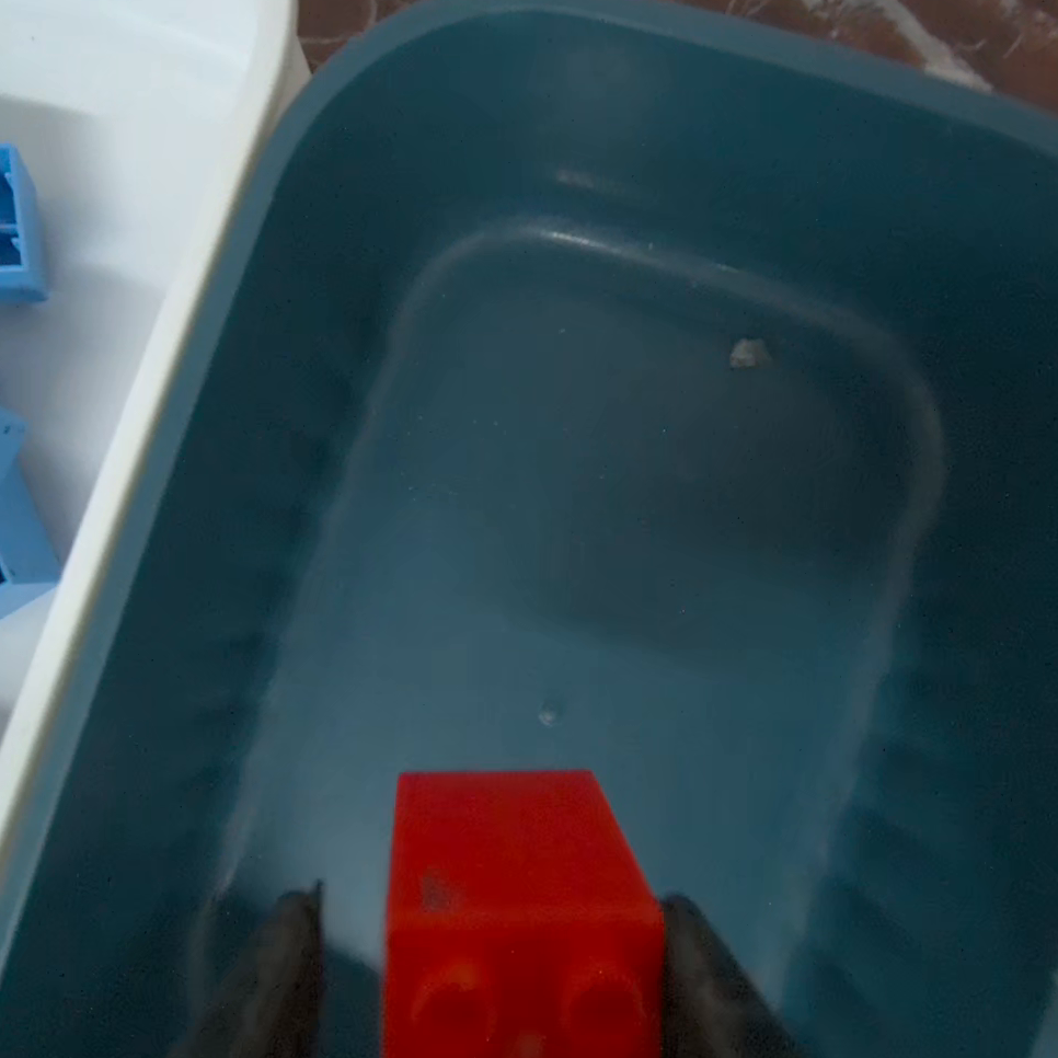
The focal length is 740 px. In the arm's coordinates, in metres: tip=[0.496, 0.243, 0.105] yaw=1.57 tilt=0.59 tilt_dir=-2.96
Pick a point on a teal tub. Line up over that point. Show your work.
Teal tub: at (1045, 184)
Going straight down, the gripper lands at: (480, 927)
Error right in the image ≈ 0.090 m
Error up in the image ≈ 0.102 m
Image right, in the arm's axes = (cos(yaw), sin(yaw)) = (cos(1.57), sin(1.57)) = (0.001, 1.000)
Image up, in the arm's axes = (-sin(yaw), cos(yaw)) = (-1.000, 0.001)
Move = error right * image right + error up * image up = 0.090 * (0.001, 1.000) + 0.102 * (-1.000, 0.001) = (-0.102, 0.090) m
Goal = tip + move = (0.496, 0.243) + (-0.102, 0.090) = (0.394, 0.333) m
Distance to move = sqrt((-0.102)^2 + 0.090^2) = 0.136 m
Lined up before moving (within 0.02 m)? 0.136 >= 0.02, so no
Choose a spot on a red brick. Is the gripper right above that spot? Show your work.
Red brick: at (508, 832)
Going straight down, the gripper lands at: (480, 927)
Error right in the image ≈ 0.004 m
Error up in the image ≈ 0.011 m
Image right, in the arm's axes = (cos(yaw), sin(yaw)) = (cos(1.57), sin(1.57)) = (0.001, 1.000)
Image up, in the arm's axes = (-sin(yaw), cos(yaw)) = (-1.000, 0.001)
Move = error right * image right + error up * image up = 0.004 * (0.001, 1.000) + 0.011 * (-1.000, 0.001) = (-0.011, 0.004) m
Goal = tip + move = (0.496, 0.243) + (-0.011, 0.004) = (0.485, 0.247) m
Distance to move = sqrt((-0.011)^2 + 0.004^2) = 0.012 m
Lined up (within 0.02 m)? 0.012 < 0.02, so yes
